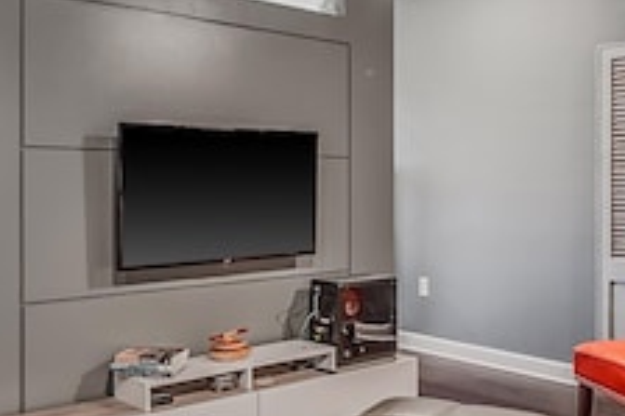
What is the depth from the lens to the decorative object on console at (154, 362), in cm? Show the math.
Edges: (110, 362), (188, 362)
True span across the line of sight: about 31.0 cm
Span in pixels = 188 - 110 = 78 px
Focal length: about 780 px
Distance = focal length * true span / span in pixels = 780 * 31.0 / 78 = 310.0 cm
